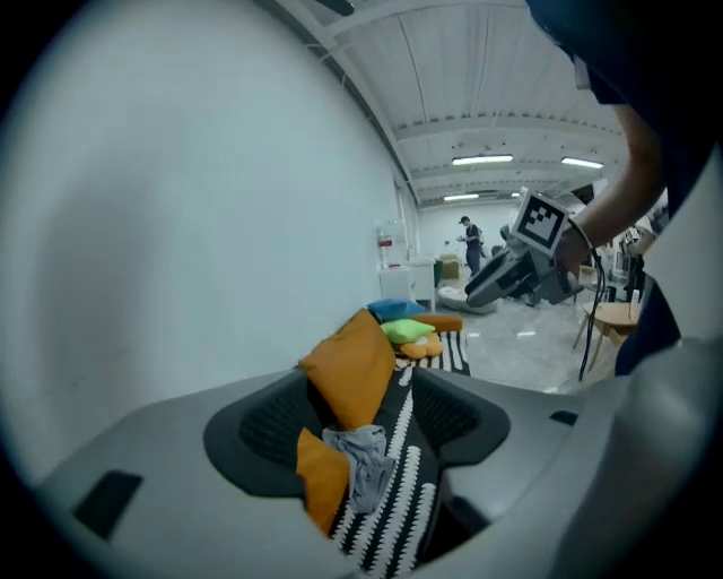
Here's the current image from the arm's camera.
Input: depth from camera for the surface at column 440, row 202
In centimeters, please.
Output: 545.4
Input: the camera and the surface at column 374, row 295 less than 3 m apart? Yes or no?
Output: yes
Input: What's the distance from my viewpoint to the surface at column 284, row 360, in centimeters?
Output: 59.1
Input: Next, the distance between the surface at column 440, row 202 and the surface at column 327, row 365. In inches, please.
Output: 258.9
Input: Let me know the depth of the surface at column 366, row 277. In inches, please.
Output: 56.2
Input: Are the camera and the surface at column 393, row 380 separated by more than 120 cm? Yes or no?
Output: no
